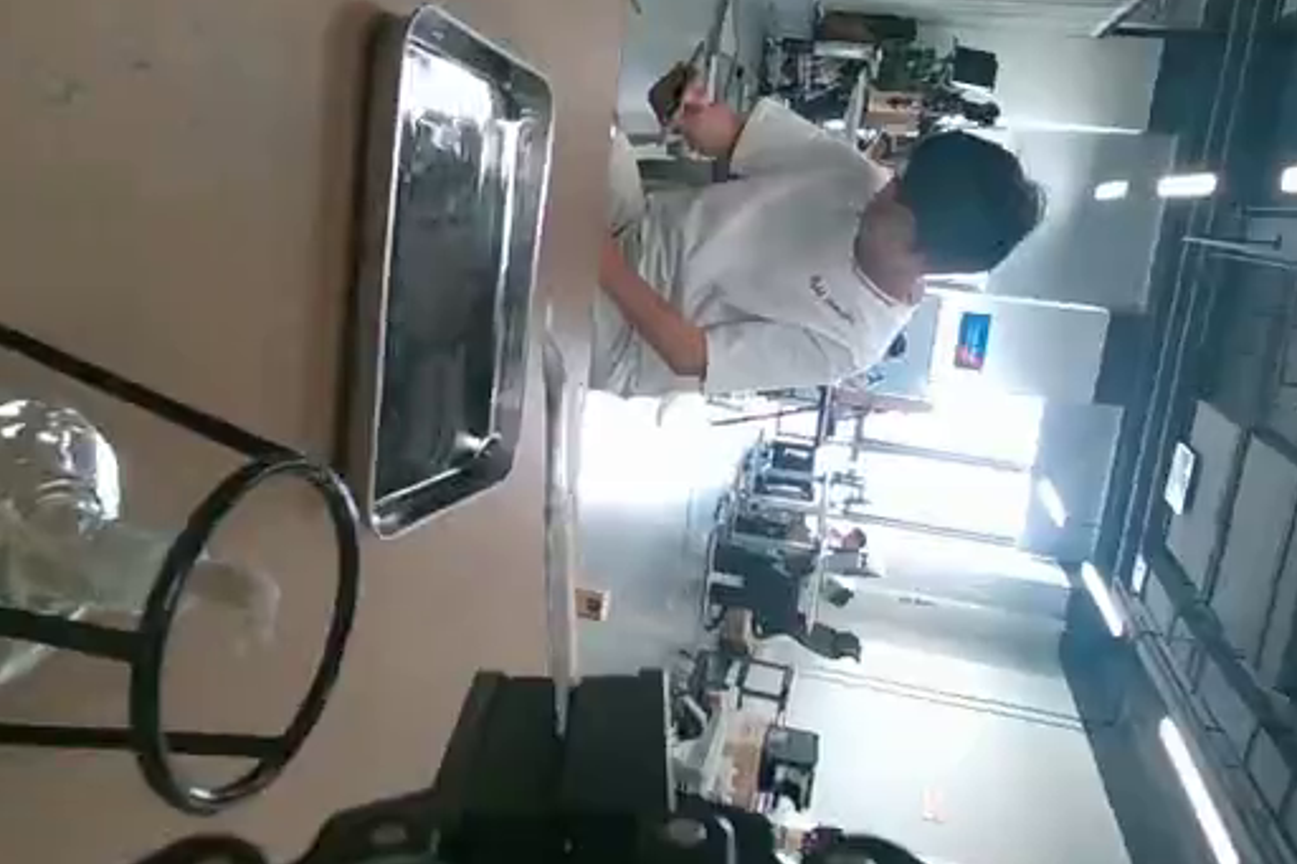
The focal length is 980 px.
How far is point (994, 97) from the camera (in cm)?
584.5
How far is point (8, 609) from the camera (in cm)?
18.6
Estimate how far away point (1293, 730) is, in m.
4.39
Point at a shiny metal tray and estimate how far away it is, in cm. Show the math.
Location: (457, 160)
Edges: (422, 521), (468, 29)
Size in the image = sqrt((468 - 422)^2 + (521 - 29)^2) = 494 px
Physical size: about 26.6 cm
Distance from the camera = focal length * physical size / size in the image = 980 * 26.6 / 494 = 52.8 cm
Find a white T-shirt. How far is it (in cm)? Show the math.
Location: (751, 252)
Edges: (743, 131), (752, 389)
Size in the image = sqrt((752 - 743)^2 + (389 - 131)^2) = 258 px
Physical size: about 45.5 cm
Distance from the camera = focal length * physical size / size in the image = 980 * 45.5 / 258 = 172.8 cm
